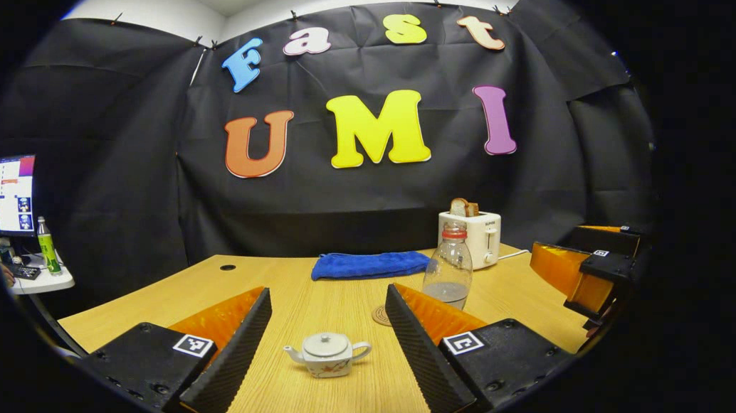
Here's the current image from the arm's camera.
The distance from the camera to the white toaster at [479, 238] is 52 centimeters.
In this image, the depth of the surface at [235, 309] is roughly 10 centimeters.
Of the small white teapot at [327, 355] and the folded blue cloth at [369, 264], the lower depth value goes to the small white teapot.
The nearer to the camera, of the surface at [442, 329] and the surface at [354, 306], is the surface at [442, 329].
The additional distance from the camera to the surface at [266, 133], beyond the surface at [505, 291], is 37 centimeters.
